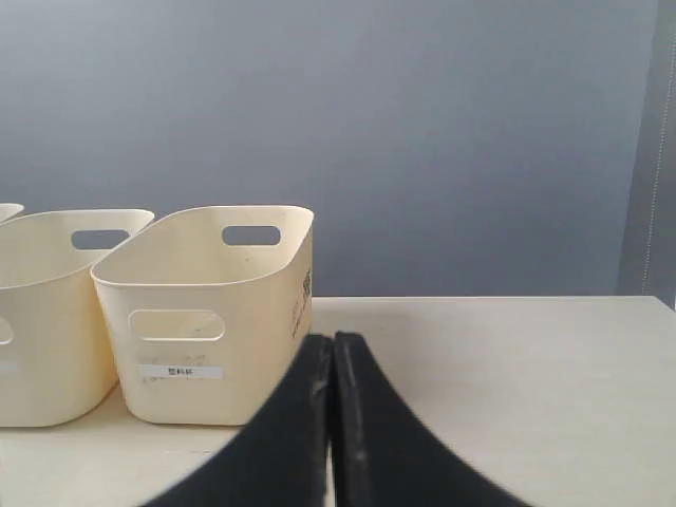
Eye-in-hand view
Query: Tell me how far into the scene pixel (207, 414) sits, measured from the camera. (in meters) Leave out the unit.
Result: 0.458
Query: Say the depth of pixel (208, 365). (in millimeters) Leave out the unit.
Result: 438
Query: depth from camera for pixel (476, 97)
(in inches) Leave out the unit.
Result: 34.9
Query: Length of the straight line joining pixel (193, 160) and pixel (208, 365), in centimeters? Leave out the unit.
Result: 60.4
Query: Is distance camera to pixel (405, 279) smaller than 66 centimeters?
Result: no
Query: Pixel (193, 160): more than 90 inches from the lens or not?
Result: no
